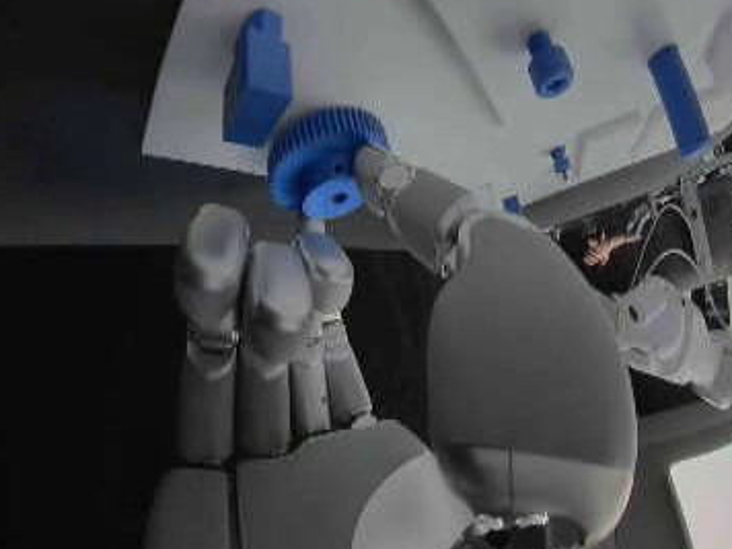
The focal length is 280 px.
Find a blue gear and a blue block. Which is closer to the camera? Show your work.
Blue gear: pixel (311, 167), depth: about 12.3 cm
Blue block: pixel (260, 85), depth: about 5.6 cm
Comparison: 5.6 < 12.3
Closer to the camera: blue block
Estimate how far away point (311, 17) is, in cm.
6.7
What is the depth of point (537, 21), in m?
0.064
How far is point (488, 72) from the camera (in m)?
0.085
